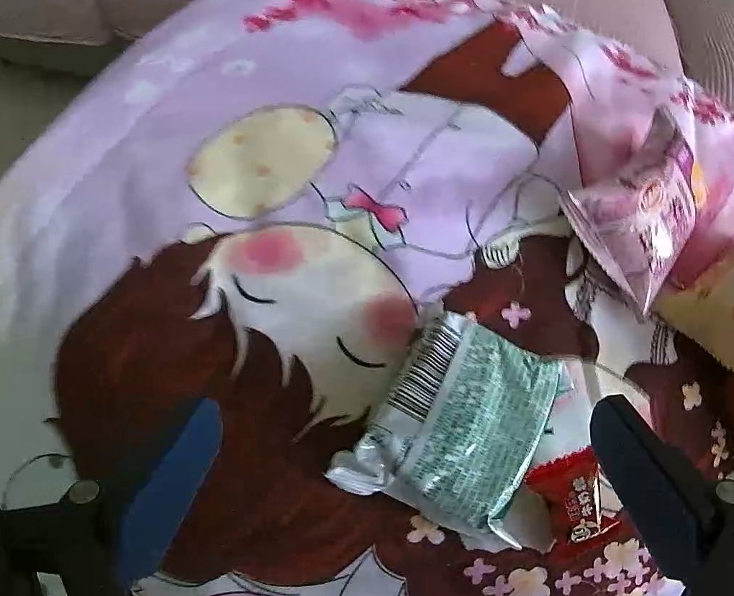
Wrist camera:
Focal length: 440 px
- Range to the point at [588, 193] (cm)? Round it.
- 15 cm
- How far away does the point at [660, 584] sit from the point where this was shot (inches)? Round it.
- 5 in
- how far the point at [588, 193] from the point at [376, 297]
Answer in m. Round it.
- 0.09 m
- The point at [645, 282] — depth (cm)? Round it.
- 16 cm
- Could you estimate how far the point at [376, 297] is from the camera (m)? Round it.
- 0.16 m
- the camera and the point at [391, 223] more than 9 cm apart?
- yes
